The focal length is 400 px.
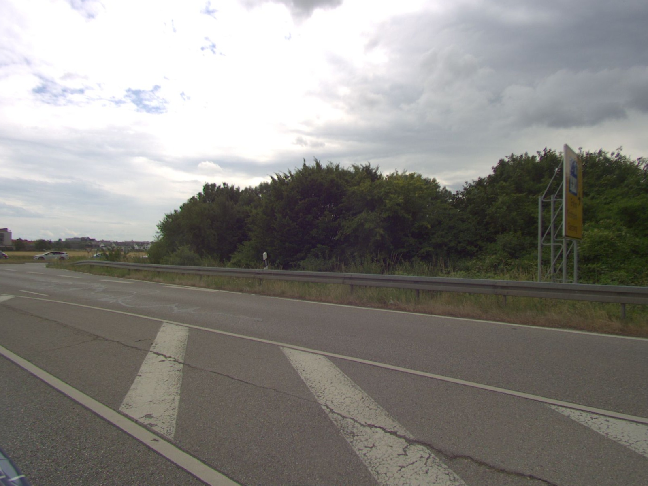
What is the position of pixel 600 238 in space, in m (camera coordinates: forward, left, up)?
(14.96, -9.84, 0.17)

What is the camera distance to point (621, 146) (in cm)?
1936

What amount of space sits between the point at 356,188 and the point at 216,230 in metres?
16.1

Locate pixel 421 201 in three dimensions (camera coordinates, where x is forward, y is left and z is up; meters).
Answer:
(21.41, -5.07, 2.13)

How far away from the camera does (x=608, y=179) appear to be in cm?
1847

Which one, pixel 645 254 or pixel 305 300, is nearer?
pixel 305 300

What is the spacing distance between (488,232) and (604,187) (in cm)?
500

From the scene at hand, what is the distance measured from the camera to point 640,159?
20.6 m

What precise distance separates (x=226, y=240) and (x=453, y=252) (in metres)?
20.2

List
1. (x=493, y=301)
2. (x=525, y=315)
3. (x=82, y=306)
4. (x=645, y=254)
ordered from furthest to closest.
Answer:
(x=645, y=254) → (x=82, y=306) → (x=493, y=301) → (x=525, y=315)

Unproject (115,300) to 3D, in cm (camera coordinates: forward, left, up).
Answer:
(1160, 614, -165)

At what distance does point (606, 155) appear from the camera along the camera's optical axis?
1997cm

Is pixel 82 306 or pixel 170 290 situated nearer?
pixel 82 306

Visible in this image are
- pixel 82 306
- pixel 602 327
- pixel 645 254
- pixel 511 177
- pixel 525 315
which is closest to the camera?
pixel 602 327

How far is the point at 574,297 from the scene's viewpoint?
25.9 ft

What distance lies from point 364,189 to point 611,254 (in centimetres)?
1058

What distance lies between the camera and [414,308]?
9.40 m

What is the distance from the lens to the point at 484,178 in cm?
2158

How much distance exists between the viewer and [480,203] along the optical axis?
1998 cm

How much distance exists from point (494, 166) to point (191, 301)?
18.6 meters

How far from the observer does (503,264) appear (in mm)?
16311

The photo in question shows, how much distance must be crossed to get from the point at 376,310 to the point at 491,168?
1674 cm

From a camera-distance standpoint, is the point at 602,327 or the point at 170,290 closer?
the point at 602,327
